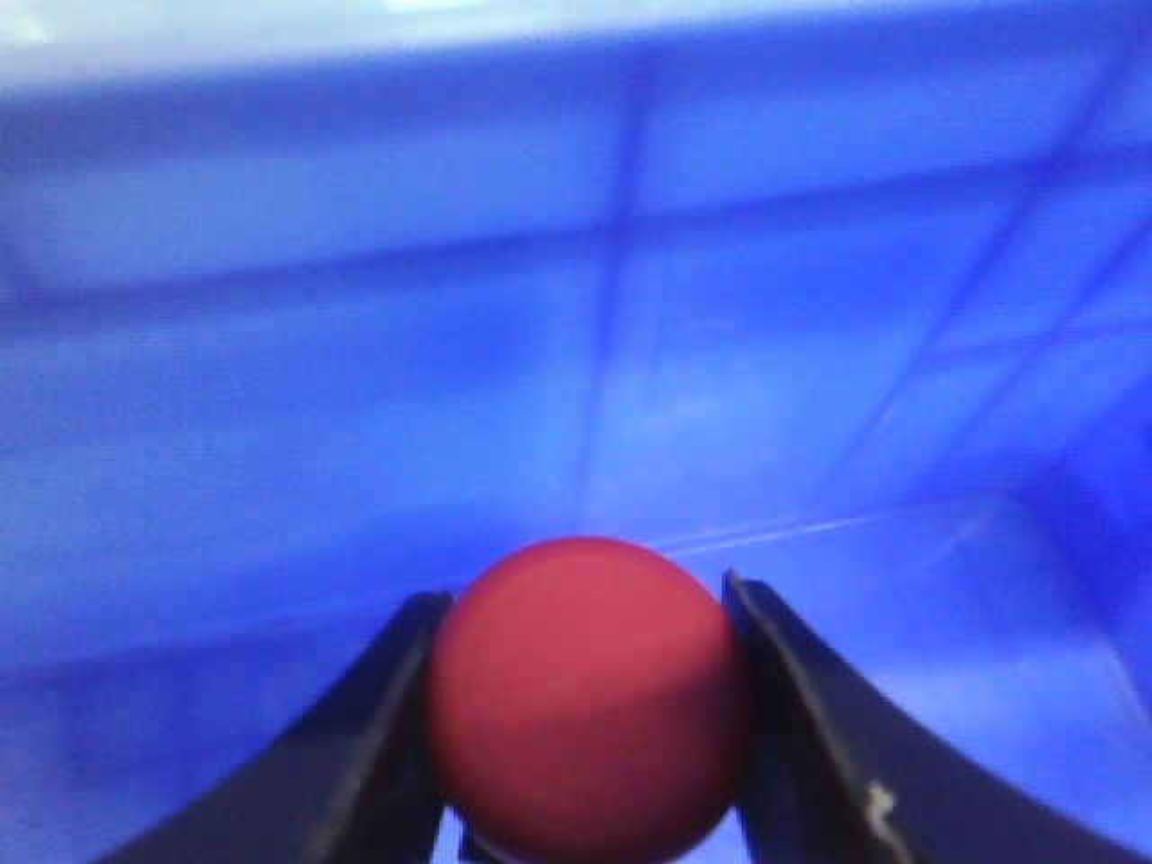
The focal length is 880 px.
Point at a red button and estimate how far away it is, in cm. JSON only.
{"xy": [589, 693], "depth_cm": 9.8}
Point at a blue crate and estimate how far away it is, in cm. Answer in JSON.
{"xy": [398, 292], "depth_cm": 12.6}
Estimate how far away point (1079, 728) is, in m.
0.218
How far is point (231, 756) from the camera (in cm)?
20.1
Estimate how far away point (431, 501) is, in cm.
18.2
